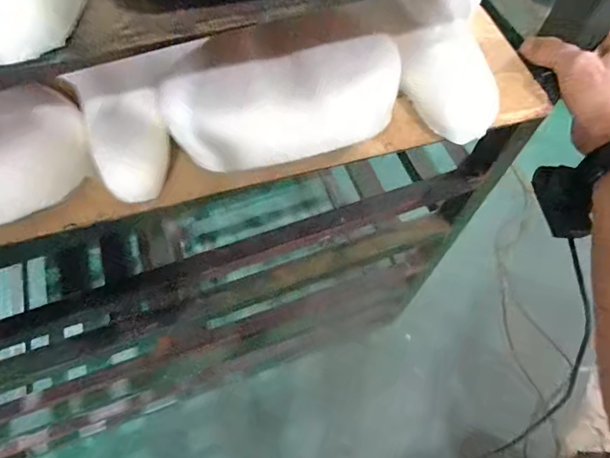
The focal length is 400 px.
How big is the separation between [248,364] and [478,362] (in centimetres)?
73.3

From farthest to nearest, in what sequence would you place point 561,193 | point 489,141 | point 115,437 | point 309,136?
point 115,437, point 489,141, point 561,193, point 309,136

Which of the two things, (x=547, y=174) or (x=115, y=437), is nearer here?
(x=547, y=174)

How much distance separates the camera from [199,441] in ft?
4.210

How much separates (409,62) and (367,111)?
5.5cm

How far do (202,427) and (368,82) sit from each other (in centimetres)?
128.1

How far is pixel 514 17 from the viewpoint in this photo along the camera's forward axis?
427 millimetres

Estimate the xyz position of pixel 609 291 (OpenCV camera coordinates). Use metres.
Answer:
(0.206, 0.042, 0.275)

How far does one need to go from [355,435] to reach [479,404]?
0.391 m

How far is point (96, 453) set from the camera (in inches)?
50.05

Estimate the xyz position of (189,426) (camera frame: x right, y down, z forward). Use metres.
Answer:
(-0.367, 0.626, 1.285)

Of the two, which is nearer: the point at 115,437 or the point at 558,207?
the point at 558,207

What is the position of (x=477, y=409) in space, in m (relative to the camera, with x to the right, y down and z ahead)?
(0.525, 0.548, 1.240)

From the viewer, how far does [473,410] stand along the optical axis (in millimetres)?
1242

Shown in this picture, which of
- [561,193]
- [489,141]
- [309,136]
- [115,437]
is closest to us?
[309,136]

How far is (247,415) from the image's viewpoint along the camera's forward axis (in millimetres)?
1309

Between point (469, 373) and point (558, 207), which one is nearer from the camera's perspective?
point (558, 207)

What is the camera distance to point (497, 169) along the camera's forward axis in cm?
56.0

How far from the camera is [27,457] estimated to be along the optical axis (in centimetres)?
120.2

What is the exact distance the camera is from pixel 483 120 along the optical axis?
330 millimetres

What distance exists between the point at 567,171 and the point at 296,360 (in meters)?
1.128

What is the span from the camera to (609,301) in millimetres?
272

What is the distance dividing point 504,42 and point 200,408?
128.5cm
